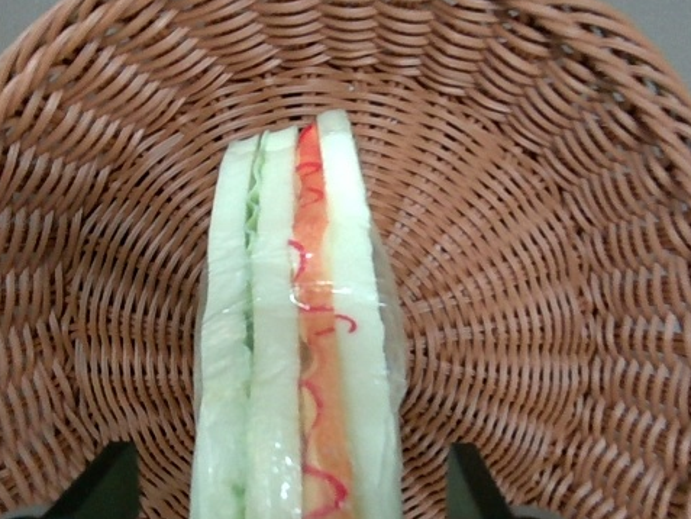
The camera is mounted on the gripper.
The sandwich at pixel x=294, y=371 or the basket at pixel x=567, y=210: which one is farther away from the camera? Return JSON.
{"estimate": "basket"}
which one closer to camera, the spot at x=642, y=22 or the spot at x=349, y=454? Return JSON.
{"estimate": "spot at x=349, y=454"}
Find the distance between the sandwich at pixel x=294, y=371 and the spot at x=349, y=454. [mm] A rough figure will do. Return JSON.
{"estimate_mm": 24}
